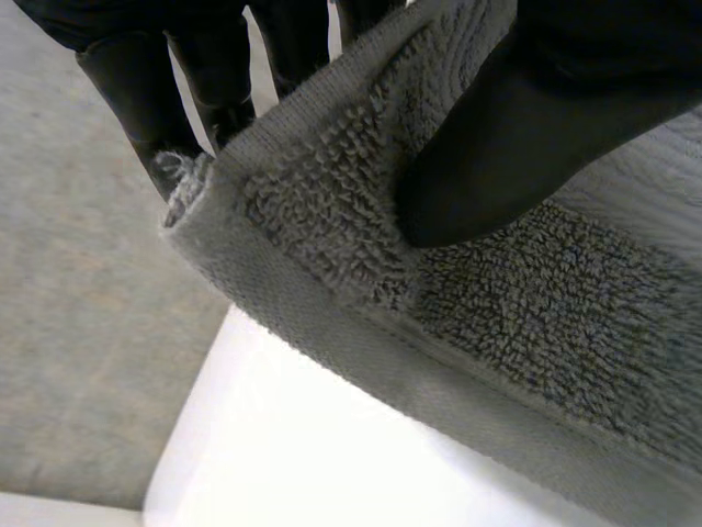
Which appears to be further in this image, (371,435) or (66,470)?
(66,470)

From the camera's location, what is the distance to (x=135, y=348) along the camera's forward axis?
58.6 centimetres

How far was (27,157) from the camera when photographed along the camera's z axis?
1.689 feet

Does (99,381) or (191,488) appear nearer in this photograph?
(191,488)

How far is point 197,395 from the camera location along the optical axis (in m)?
0.591

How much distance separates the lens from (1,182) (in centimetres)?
50.4

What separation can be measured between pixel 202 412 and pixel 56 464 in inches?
7.98

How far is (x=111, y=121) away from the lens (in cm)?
55.4

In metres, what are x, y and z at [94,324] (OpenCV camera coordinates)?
(-0.337, 0.075, 0.560)

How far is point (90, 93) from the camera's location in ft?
1.776

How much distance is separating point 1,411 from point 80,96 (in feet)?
1.311

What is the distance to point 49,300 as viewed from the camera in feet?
1.754

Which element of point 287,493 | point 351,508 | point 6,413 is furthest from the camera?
point 6,413

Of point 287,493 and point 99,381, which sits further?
point 99,381

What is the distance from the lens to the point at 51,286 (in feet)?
1.753

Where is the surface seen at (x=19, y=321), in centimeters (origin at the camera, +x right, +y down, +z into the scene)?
(-40.7, 6.6, 52.1)

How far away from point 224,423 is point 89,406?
22.2 centimetres

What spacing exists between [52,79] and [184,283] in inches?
11.72

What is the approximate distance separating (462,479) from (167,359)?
0.507m

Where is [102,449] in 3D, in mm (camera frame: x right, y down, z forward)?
(-336, 245, 574)

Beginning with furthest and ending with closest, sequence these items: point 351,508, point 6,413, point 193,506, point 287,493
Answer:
point 6,413
point 193,506
point 287,493
point 351,508

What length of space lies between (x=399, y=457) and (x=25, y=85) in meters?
0.591

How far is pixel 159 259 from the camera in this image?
0.593 metres
